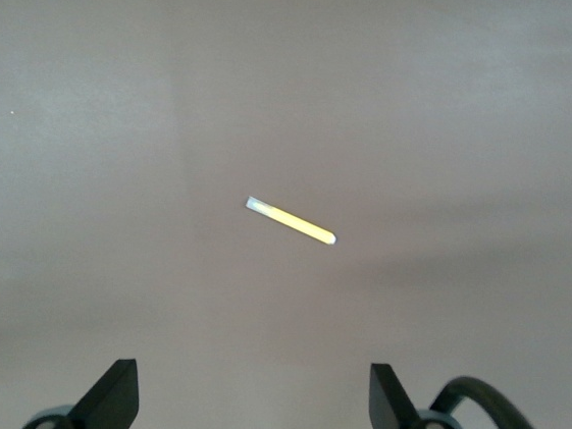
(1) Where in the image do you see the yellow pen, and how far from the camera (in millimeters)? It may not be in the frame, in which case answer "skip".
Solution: (291, 221), 550 millimetres
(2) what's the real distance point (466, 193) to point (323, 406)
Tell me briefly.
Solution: Straight line: 390 millimetres.
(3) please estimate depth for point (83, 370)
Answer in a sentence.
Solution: It's about 594 millimetres away.
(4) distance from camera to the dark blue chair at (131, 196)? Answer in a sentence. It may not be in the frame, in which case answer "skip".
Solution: skip
